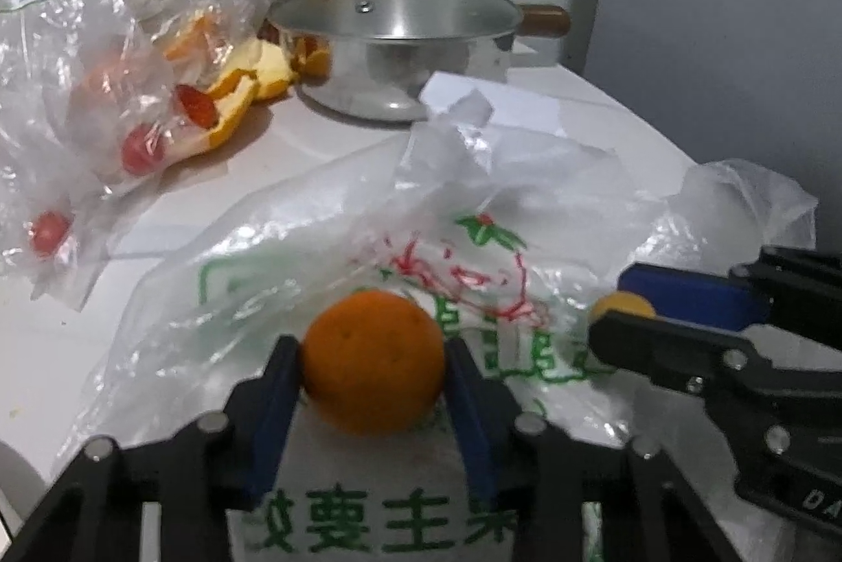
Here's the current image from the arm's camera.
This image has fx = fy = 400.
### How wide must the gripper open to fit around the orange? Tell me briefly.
To fit around the orange, the fingers should spread 4.0cm.

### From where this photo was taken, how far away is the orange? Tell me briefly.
In camera coordinates, the orange has a depth of 10.2cm.

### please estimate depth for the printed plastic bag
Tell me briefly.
In this image, the depth of the printed plastic bag is roughly 10.1cm.

